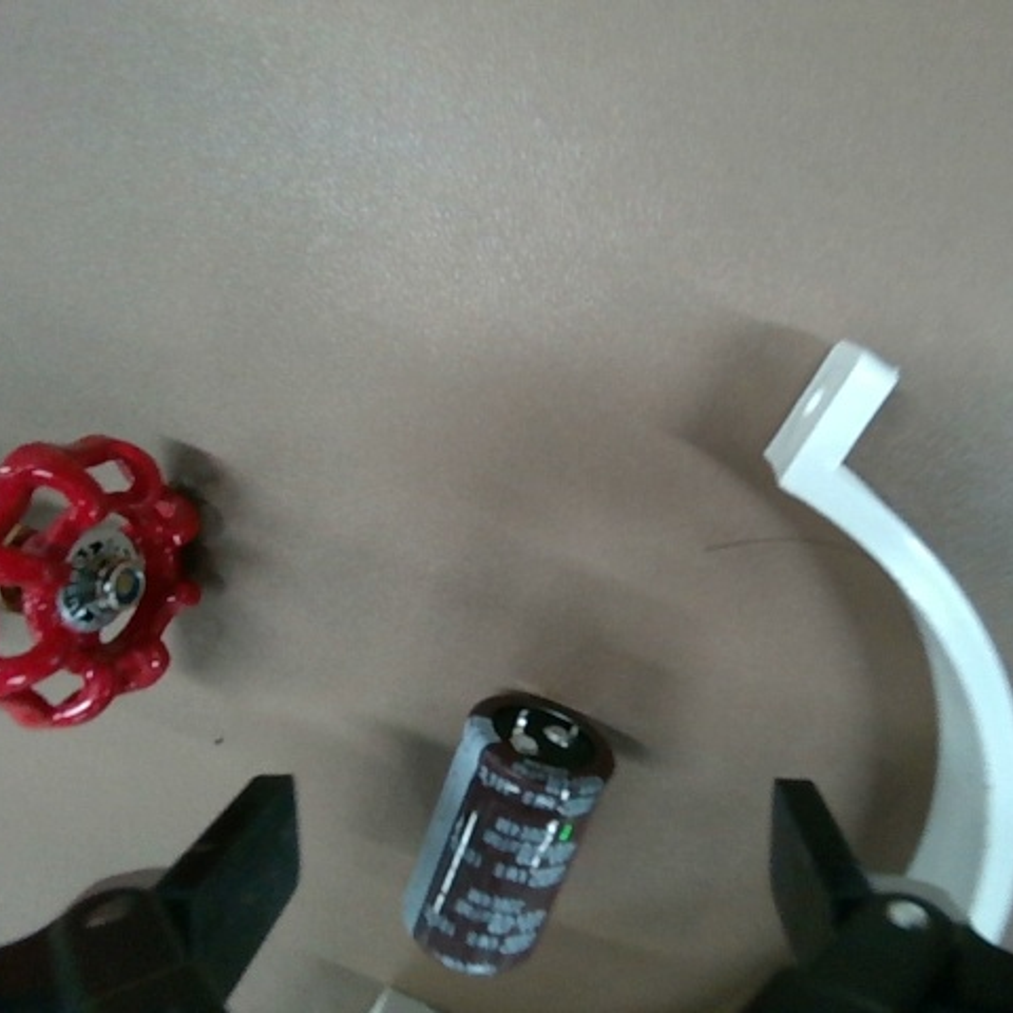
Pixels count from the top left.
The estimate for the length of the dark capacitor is 0.055 m.
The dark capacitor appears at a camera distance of 0.153 m.
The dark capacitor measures 0.029 m across.
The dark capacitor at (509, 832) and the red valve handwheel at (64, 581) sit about 0.087 m from each other.
